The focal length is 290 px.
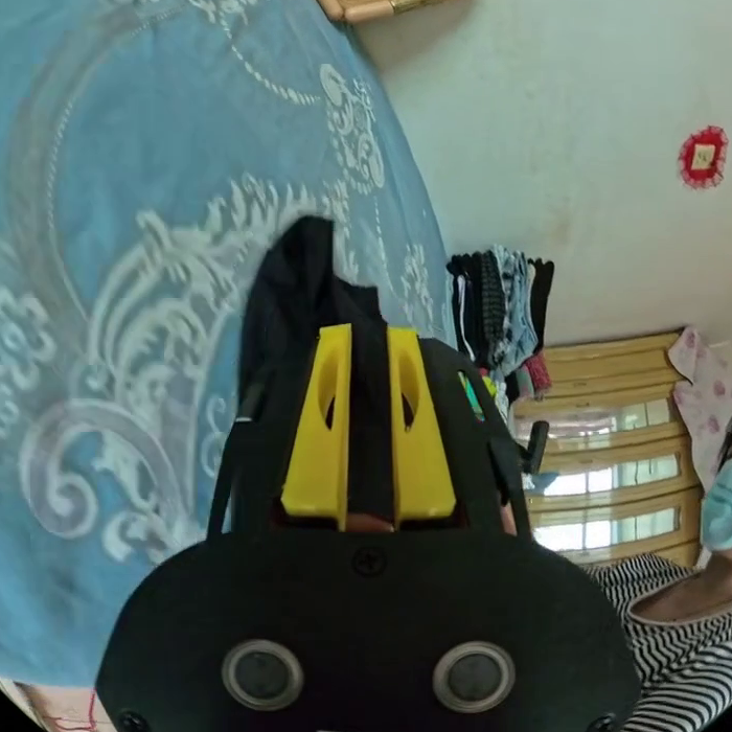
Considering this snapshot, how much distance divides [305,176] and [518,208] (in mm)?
1182

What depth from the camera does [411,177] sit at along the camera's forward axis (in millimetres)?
873

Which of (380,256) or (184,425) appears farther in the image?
(380,256)

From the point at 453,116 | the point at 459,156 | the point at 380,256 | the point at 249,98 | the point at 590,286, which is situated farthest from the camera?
the point at 590,286

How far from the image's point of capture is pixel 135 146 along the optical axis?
0.14m

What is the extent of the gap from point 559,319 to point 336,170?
2.23 metres

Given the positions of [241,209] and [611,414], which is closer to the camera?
[241,209]

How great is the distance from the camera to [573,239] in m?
1.22

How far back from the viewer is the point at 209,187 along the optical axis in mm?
209

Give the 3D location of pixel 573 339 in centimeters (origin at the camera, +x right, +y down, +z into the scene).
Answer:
(190.4, -21.0, 228.1)

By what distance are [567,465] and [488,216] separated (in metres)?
2.12

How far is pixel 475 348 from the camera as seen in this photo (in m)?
1.24

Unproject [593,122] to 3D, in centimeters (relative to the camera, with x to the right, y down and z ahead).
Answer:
(84.9, -87.3, 63.1)

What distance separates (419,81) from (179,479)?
114.4 centimetres

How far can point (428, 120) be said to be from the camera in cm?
79.0

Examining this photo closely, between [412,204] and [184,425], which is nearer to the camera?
[184,425]

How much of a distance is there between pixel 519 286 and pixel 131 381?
1.39 m

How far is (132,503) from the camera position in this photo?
0.470ft

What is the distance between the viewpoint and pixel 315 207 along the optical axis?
370 mm

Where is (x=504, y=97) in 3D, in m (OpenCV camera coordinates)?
(0.473, -0.892, 0.654)

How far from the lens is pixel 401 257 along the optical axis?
28.24 inches

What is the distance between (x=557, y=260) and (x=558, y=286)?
0.28m

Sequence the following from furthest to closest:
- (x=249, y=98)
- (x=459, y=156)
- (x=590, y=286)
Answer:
1. (x=590, y=286)
2. (x=459, y=156)
3. (x=249, y=98)
